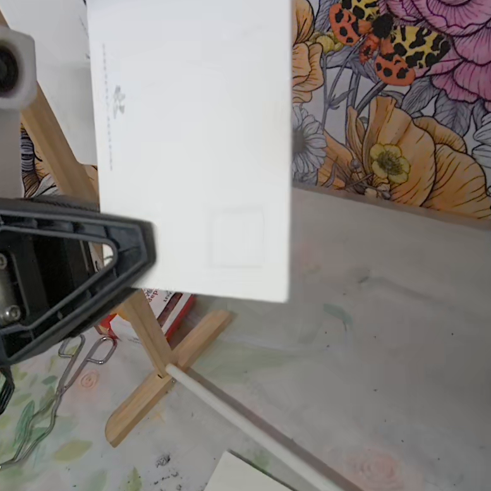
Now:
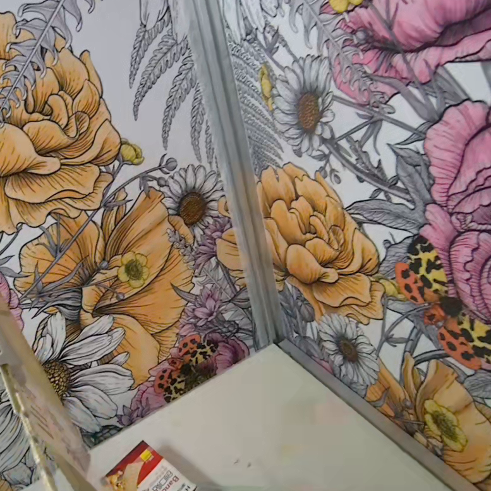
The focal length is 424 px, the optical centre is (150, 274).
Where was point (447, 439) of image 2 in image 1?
[393, 176]
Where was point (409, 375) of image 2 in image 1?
[353, 131]
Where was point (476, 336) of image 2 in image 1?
[408, 45]
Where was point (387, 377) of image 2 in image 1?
[334, 148]
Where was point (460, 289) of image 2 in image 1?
[389, 0]
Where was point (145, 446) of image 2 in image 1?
hidden
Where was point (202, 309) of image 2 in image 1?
hidden
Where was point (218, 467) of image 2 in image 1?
hidden
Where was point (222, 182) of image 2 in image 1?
hidden
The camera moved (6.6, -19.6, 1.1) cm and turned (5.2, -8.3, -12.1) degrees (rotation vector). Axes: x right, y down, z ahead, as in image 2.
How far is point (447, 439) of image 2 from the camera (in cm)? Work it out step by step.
Match in image 1: (393, 176)
Lens distortion: small, but non-square pixels can throw off triangulation
Depth by eye: about 55.6 cm
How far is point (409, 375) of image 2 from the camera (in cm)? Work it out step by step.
Match in image 1: (353, 131)
Lens distortion: small, but non-square pixels can throw off triangulation
Depth by eye: about 57.9 cm
